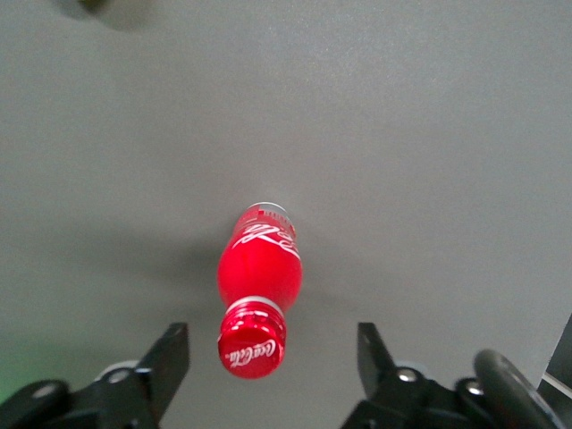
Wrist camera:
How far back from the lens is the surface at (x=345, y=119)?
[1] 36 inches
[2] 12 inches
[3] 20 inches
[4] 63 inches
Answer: 2
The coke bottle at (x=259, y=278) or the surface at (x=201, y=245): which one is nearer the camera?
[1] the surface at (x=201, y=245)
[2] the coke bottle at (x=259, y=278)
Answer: 2
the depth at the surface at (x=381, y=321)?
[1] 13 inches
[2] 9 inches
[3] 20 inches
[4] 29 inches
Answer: 1
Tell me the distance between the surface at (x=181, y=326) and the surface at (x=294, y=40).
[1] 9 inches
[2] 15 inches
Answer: 1
